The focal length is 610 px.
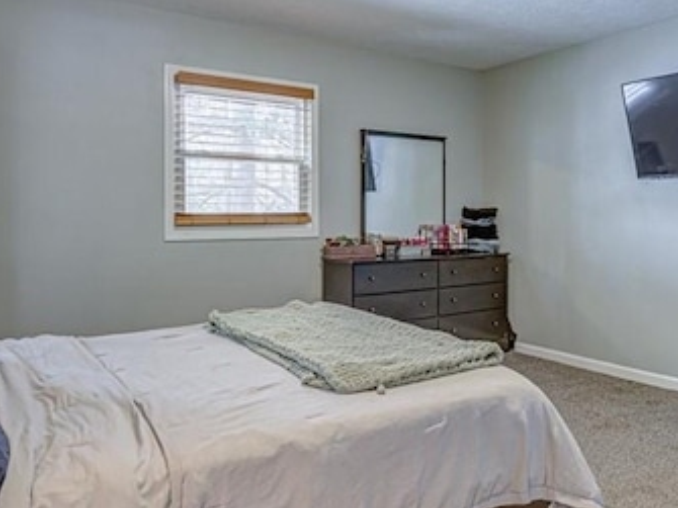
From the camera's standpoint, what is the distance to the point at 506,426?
1.81 m

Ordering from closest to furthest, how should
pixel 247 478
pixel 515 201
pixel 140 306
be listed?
pixel 247 478 < pixel 140 306 < pixel 515 201

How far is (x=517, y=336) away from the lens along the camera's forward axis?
5.09 meters

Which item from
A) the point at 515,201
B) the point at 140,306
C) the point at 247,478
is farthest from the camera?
the point at 515,201

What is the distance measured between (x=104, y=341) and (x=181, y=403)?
106 centimetres

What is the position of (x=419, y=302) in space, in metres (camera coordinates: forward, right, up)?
(4.42, 0.60, -0.35)

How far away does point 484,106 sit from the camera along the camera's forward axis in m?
5.27

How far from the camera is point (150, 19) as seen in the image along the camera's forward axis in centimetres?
376

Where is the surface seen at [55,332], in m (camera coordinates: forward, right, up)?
(3.61, -1.61, -0.45)

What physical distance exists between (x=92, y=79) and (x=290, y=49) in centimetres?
133

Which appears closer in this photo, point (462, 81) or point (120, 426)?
point (120, 426)

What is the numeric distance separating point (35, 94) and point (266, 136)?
4.59 feet

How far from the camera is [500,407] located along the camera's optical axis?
1.81 m

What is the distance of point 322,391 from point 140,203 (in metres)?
2.40

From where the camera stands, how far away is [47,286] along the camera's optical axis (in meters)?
3.56

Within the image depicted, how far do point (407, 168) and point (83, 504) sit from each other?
3.89 meters

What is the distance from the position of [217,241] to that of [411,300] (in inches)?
56.1

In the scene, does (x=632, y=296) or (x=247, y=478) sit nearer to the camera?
(x=247, y=478)

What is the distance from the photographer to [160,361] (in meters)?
2.29

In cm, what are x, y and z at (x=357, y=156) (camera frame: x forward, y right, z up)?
(459, 15, 74)

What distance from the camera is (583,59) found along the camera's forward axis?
14.4 ft

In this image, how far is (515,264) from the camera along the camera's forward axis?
507 cm

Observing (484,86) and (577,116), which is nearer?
(577,116)
